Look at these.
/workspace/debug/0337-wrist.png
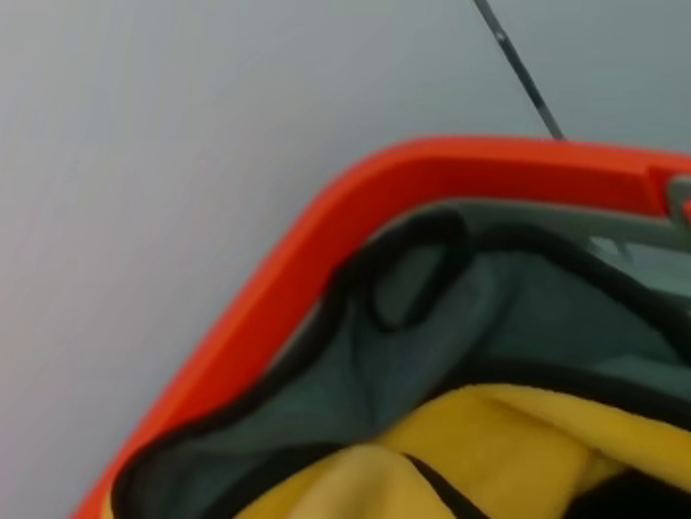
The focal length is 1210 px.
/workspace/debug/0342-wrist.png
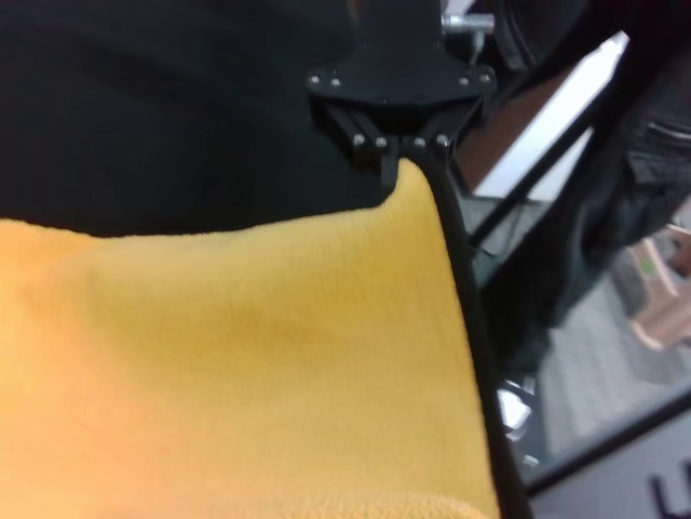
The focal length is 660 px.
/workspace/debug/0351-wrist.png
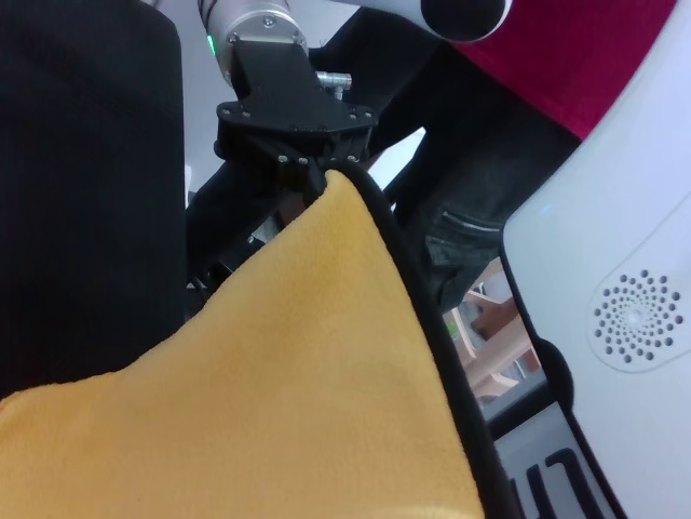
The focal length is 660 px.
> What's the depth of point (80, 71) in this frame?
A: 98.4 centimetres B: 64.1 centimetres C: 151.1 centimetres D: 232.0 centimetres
B
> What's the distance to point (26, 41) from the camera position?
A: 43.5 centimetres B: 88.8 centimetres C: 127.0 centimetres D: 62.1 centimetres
D
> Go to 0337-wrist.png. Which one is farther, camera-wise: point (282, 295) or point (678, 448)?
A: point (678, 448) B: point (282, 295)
B
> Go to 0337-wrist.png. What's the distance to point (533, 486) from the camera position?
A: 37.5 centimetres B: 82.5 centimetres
A
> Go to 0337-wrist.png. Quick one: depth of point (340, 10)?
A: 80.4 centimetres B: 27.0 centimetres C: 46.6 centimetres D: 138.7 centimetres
C
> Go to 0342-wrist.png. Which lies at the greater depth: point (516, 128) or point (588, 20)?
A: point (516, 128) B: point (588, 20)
A
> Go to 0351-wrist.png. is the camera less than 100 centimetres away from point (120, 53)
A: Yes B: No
A
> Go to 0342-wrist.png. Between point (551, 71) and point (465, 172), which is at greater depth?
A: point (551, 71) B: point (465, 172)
B
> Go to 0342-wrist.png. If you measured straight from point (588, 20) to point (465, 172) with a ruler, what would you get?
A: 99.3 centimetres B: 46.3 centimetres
A
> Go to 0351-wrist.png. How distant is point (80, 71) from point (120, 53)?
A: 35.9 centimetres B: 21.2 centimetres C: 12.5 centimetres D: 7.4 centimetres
D
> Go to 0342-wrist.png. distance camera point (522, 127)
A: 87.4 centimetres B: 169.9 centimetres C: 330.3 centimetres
B
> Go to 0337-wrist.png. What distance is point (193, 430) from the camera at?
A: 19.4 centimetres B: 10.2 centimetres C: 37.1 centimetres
C
